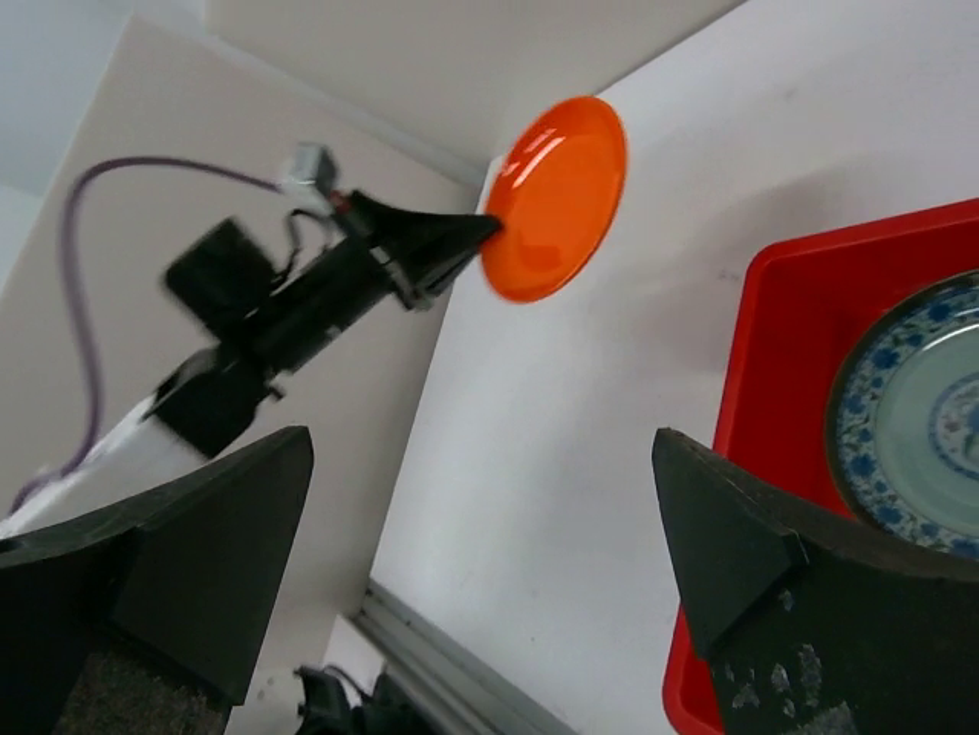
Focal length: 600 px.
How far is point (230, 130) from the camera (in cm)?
87.1
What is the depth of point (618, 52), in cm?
71.5
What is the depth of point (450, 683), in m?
0.637
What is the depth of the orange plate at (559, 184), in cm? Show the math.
True size ~ 15.1 cm
Edge pixels: (505, 297), (603, 101)
Size in pixels = sqrt((603 - 505)**2 + (297 - 101)**2) = 219 px
Depth = focal length * true size / size in pixels = 600 * 15.1 / 219 = 41.4 cm
